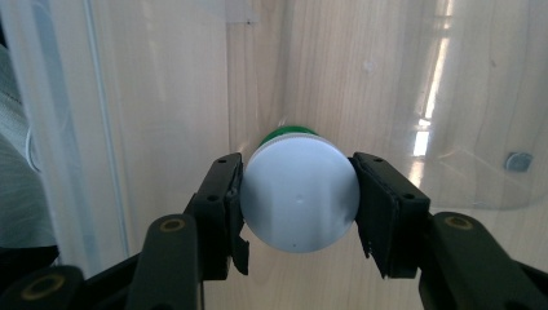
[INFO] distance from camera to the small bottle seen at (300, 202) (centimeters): 8.9
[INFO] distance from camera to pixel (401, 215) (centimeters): 7.0
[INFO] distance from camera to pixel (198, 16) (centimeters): 13.2
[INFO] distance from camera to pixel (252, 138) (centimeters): 14.8
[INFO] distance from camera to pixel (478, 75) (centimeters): 13.0
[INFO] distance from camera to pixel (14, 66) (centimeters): 15.0
